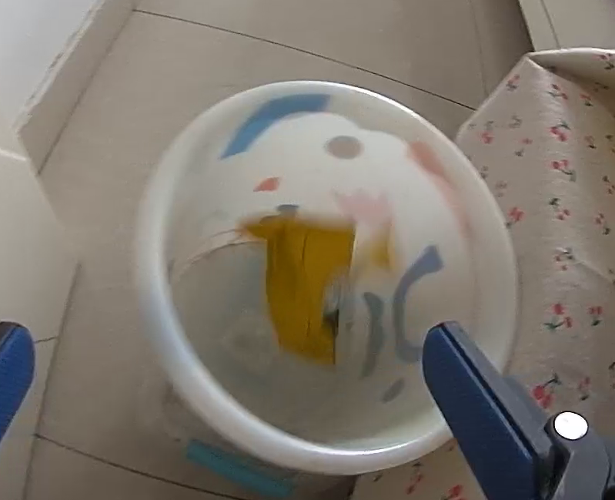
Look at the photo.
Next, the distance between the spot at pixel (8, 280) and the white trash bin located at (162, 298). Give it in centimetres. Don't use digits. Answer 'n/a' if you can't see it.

Eighteen centimetres

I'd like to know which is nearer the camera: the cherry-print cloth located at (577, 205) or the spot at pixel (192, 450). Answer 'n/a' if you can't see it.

The cherry-print cloth located at (577, 205)

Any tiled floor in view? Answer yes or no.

Yes

